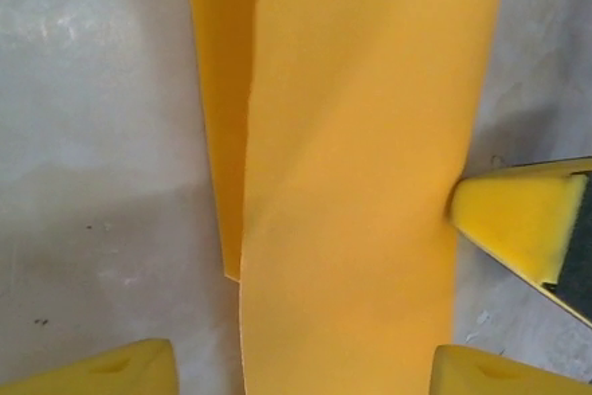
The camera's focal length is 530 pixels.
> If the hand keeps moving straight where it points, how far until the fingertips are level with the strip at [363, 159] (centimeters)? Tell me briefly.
5.6 centimetres or so.
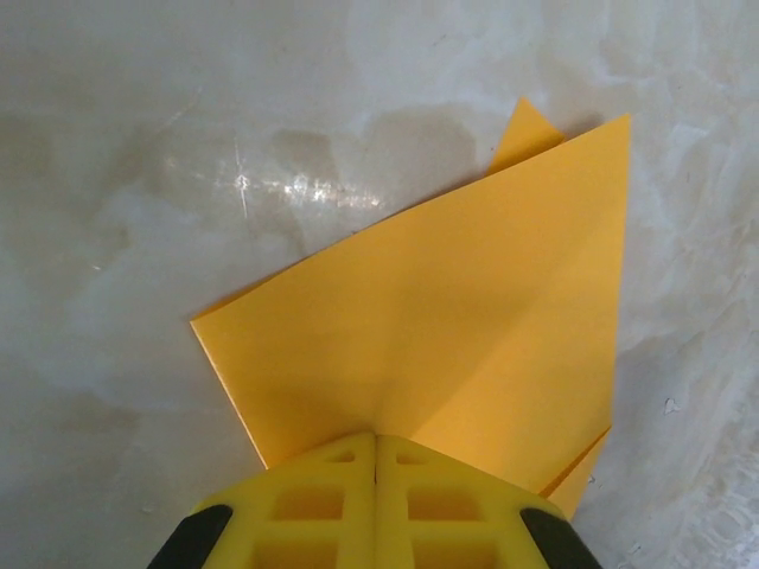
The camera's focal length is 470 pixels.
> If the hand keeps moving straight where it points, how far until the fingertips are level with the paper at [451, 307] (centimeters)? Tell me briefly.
1.3 centimetres or so.
